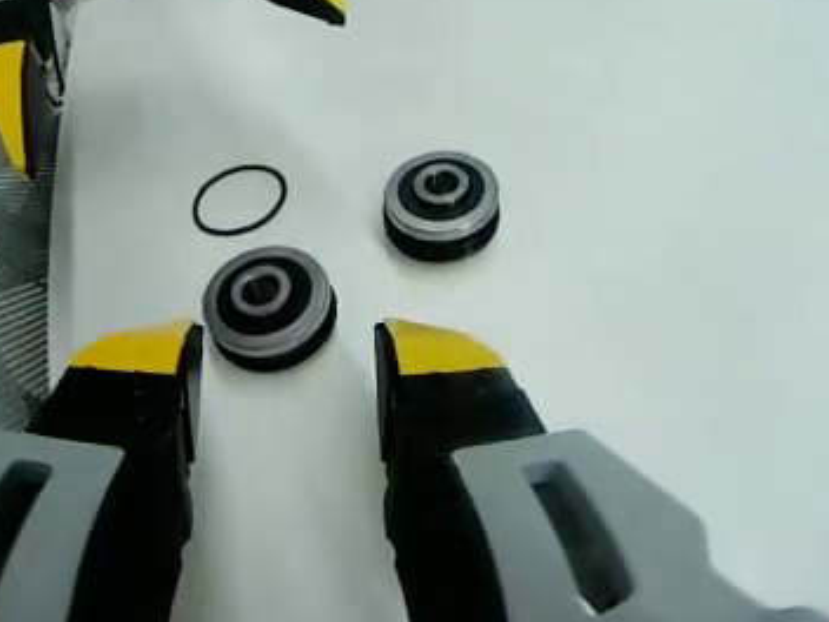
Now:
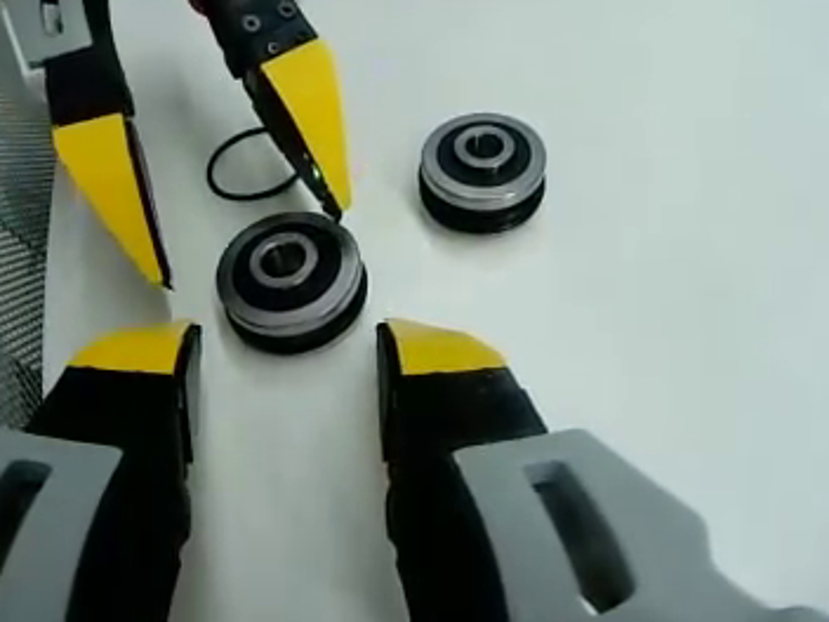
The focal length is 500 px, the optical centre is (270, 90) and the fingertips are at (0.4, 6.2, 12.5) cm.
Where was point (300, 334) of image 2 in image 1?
[279, 354]
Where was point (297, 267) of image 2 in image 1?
[273, 296]
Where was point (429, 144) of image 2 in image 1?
[391, 183]
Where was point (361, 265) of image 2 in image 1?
[331, 292]
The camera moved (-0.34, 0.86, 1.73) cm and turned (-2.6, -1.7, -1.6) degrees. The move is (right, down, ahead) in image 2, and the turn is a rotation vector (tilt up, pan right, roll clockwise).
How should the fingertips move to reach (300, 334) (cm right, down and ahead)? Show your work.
In image 1: (279, 354)
Lens distortion: too large to triangulate
Estimated depth ≈ 12.1 cm
Right of the camera ≈ 0.8 cm
Down from the camera ≈ 6.5 cm
Offset = (right, down, depth) − fingertips = (0.8, 6.5, 12.1) − (0.4, 6.2, 12.5) = (0.4, 0.3, -0.4) cm
Would the fingertips close on that exact spot? yes
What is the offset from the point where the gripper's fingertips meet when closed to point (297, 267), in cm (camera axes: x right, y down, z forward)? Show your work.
In image 1: (273, 296)
Lens distortion: too large to triangulate
Estimated depth ≈ 13.5 cm
Right of the camera ≈ 0.8 cm
Down from the camera ≈ 5.0 cm
Offset = (right, down, depth) − fingertips = (0.8, 5.0, 13.5) − (0.4, 6.2, 12.5) = (0.4, -1.2, 1.0) cm
Would the fingertips close on that exact spot? maybe
